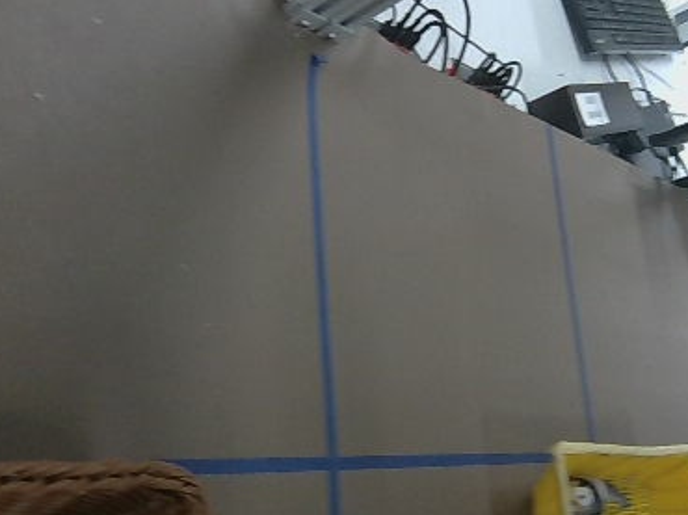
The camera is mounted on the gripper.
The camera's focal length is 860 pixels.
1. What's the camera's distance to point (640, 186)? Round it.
Looks like 1.15 m.
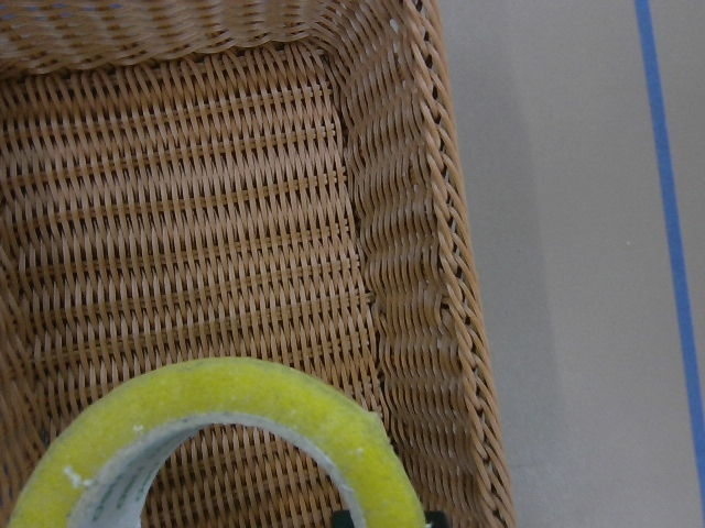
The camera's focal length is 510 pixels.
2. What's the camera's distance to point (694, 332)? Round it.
Looks like 0.33 m.
